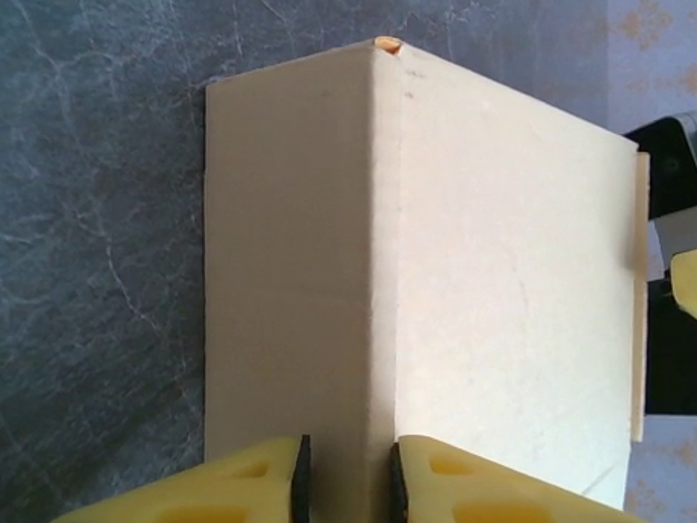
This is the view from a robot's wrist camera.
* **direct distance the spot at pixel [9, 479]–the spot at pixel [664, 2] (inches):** 30
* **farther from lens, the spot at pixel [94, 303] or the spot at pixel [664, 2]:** spot at pixel [664, 2]
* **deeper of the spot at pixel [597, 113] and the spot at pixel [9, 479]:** spot at pixel [597, 113]
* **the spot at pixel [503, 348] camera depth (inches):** 5
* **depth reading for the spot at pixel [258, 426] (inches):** 4
